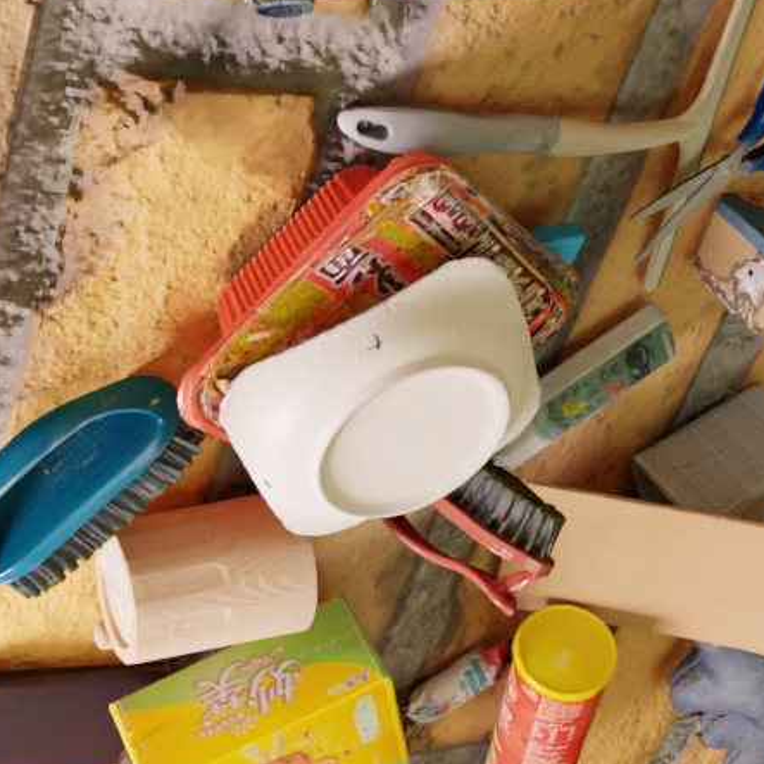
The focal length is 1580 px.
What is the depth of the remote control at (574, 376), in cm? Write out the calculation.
Edges: (495, 458), (673, 333)
Actual span parallel to the image plane ~ 13.8 cm
Span in pixels = sqrt((673 - 495)**2 + (458 - 333)**2) = 218 px
Depth = focal length * actual span / span in pixels = 1580 * 13.8 / 218 = 100.0 cm
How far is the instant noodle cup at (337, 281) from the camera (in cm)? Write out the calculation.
Edges: (177, 389), (577, 281)
Actual span parallel to the image plane ~ 22.0 cm
Span in pixels = sqrt((577 - 177)**2 + (389 - 281)**2) = 414 px
Depth = focal length * actual span / span in pixels = 1580 * 22.0 / 414 = 84.0 cm
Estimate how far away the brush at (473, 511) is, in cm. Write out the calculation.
Edges: (392, 517), (514, 614)
Actual span parallel to the image plane ~ 9.2 cm
Span in pixels = sqrt((514 - 392)**2 + (614 - 517)**2) = 156 px
Depth = focal length * actual span / span in pixels = 1580 * 9.2 / 156 = 93.2 cm
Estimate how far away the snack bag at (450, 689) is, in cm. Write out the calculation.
Edges: (404, 715), (508, 652)
Actual span parallel to the image plane ~ 8.7 cm
Span in pixels = sqrt((508 - 404)**2 + (715 - 652)**2) = 122 px
Depth = focal length * actual span / span in pixels = 1580 * 8.7 / 122 = 112.7 cm
